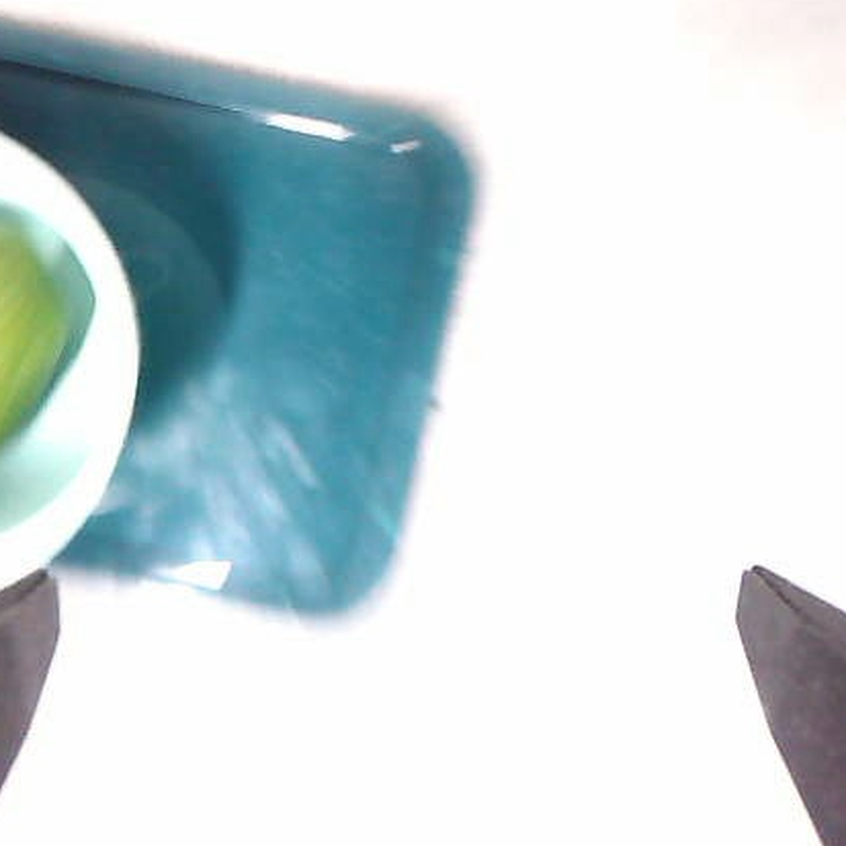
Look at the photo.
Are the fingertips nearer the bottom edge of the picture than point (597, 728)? no
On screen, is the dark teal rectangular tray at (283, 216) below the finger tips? no
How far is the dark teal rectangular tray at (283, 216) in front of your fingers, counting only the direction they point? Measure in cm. about 16.6 cm
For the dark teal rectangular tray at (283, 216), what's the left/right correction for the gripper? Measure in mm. left by 34 mm
